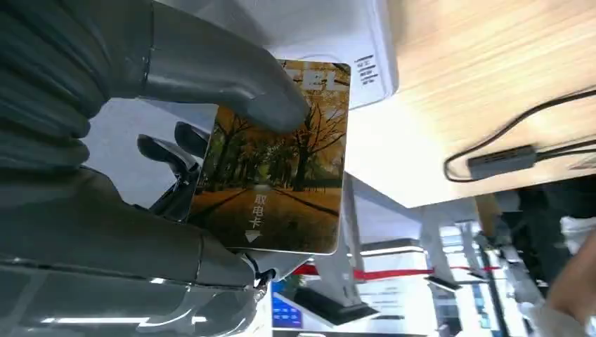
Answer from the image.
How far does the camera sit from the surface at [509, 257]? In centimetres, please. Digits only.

159.6

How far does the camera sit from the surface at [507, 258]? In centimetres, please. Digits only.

159.6

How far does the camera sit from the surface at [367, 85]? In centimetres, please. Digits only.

17.4

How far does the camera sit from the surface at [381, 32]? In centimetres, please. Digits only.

14.1

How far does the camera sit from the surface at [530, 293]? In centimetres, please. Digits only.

149.1

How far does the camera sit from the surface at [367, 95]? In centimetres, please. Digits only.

18.2

